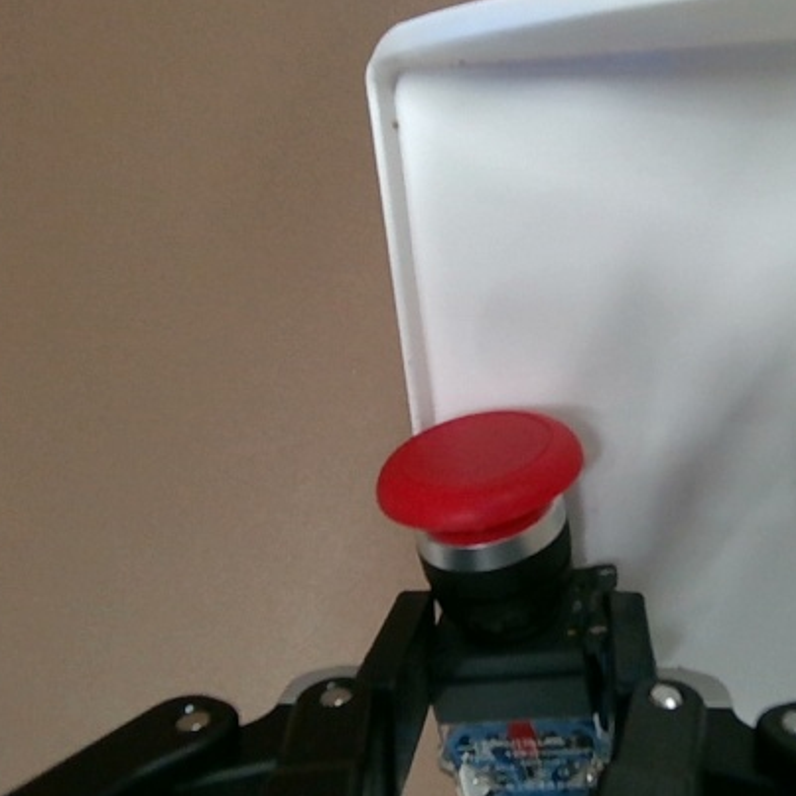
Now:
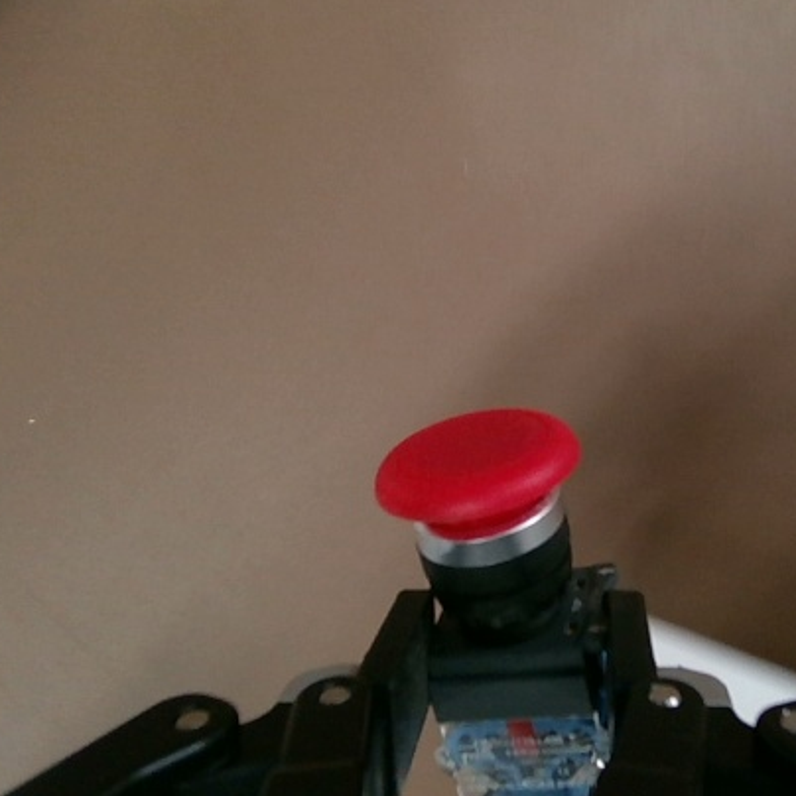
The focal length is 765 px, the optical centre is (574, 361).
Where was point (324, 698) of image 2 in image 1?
on the gripper
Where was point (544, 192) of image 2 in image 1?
out of view
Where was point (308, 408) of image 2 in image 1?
[87, 231]
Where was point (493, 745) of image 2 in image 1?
moved
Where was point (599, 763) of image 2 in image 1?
moved
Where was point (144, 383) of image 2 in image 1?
out of view
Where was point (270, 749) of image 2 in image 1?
on the gripper
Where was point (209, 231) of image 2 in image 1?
out of view
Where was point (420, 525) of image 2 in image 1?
moved
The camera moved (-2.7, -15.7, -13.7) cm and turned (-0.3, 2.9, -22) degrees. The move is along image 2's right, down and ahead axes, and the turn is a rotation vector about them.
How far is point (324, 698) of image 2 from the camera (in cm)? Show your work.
Same point in image 1: it moves with the camera, so can't triangulate
Depth ≈ 11.5 cm
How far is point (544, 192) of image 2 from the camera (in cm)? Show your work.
Same point in image 1: out of view, so can't triangulate
Depth ≈ 38.4 cm
